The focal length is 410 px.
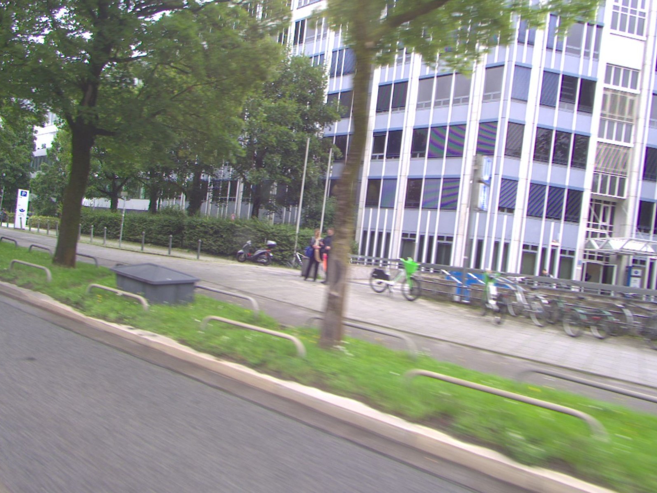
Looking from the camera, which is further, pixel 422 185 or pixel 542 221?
pixel 422 185

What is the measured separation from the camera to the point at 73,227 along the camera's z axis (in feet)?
33.3

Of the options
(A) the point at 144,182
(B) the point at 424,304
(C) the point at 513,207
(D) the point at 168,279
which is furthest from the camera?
(A) the point at 144,182

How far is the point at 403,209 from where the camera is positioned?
26.2 metres

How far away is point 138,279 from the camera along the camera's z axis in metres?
7.43

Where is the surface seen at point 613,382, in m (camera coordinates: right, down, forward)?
(4.14, 1.89, 5.80)

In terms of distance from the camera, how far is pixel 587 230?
23881 millimetres

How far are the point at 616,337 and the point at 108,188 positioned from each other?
39.9 m

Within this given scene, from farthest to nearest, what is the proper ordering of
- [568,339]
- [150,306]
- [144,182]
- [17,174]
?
[17,174]
[144,182]
[568,339]
[150,306]

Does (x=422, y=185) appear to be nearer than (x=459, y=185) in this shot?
No

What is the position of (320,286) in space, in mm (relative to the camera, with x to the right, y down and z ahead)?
(-260, 1193, 12375)

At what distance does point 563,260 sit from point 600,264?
4.53m

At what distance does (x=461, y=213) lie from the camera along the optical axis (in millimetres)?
24048

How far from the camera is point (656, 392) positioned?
5.52 m

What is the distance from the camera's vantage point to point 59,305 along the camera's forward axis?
7.07 metres

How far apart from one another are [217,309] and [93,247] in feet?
48.0

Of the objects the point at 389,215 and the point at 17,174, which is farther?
the point at 17,174

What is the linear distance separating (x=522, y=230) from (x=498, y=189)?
8.91 ft

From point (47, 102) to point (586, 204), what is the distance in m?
26.0

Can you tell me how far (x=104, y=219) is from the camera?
32.1m

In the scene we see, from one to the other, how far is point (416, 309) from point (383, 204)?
684 inches

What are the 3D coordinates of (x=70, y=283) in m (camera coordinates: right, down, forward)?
(-5.54, 0.76, 8.71)

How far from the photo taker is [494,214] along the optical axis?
22953 mm
